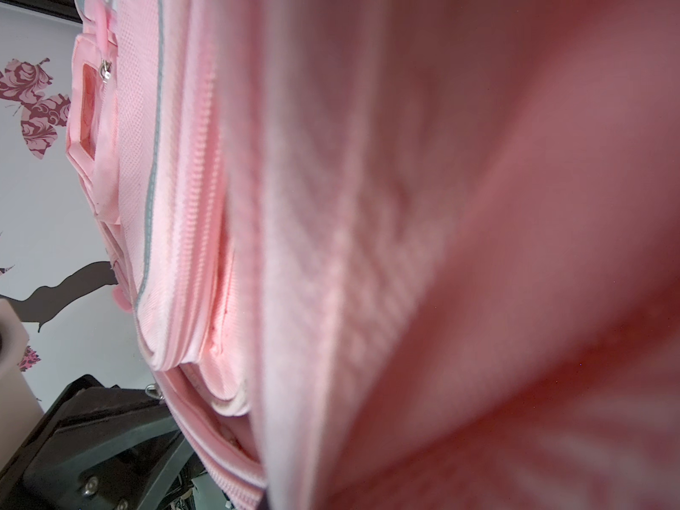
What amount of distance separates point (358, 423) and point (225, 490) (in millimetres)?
65

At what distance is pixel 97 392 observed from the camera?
0.16 metres

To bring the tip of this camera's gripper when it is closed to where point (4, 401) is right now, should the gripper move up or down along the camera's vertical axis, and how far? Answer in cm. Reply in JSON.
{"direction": "down", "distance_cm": 2.2}

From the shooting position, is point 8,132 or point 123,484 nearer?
point 123,484

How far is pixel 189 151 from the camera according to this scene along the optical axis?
0.08 metres

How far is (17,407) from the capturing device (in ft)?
0.47

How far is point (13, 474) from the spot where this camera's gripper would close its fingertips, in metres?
0.15

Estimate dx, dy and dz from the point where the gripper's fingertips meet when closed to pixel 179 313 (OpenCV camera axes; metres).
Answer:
(-0.054, -0.028, 0.008)

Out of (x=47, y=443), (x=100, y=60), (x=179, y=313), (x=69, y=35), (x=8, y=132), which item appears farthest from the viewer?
(x=69, y=35)

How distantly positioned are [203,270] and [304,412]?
5.6 centimetres

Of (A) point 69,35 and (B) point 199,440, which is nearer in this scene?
(B) point 199,440

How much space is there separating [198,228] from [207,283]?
0.02m

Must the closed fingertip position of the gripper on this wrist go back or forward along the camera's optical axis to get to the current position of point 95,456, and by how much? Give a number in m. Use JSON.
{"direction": "forward", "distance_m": 0.035}

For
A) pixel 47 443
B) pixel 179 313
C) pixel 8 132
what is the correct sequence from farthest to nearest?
1. pixel 8 132
2. pixel 47 443
3. pixel 179 313

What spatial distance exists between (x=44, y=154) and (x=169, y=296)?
0.70 metres

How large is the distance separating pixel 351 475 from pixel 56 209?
75.7cm

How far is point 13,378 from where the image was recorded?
0.14 metres

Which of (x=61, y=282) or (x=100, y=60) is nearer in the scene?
(x=100, y=60)

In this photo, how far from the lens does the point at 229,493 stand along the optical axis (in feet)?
0.30

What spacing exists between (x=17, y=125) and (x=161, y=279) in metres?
0.71

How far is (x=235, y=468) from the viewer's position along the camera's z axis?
0.10 meters

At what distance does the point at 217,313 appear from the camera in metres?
0.11

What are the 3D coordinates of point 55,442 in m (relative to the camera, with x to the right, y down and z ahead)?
(-0.140, 0.086, 0.132)

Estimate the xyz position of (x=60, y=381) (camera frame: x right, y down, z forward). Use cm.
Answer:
(-56.4, 23.8, 53.8)

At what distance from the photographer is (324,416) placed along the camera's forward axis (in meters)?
0.06

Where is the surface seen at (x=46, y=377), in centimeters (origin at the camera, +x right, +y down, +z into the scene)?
(-57.8, 22.5, 52.3)

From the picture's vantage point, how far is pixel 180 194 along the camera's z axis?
8.5cm
